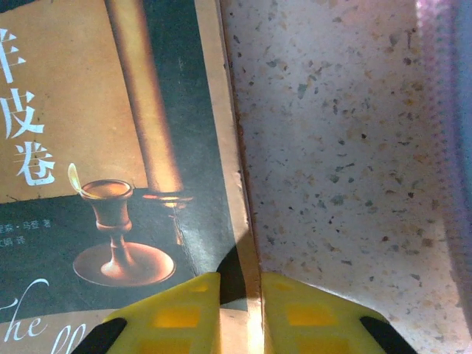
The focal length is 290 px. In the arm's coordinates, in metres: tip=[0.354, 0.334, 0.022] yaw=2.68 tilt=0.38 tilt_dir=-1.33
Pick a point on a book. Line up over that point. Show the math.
Book: at (123, 206)
Spot straight below the gripper: (243, 282)
Error right in the picture ~ -0.038 m
Error up in the picture ~ 0.026 m
Picture right, in the arm's axes = (cos(yaw), sin(yaw)) = (cos(2.68), sin(2.68)) = (-0.895, 0.445)
Picture up, in the arm's axes = (-sin(yaw), cos(yaw)) = (-0.445, -0.895)
Move = error right * picture right + error up * picture up = -0.038 * (-0.895, 0.445) + 0.026 * (-0.445, -0.895) = (0.022, -0.040) m
Target = tip + move = (0.354, 0.334) + (0.022, -0.040) = (0.376, 0.294) m
Length of the move = sqrt(0.022**2 + (-0.040)**2) = 0.046 m
Lined up before the move (within 0.02 m)? 0.046 >= 0.02, so no
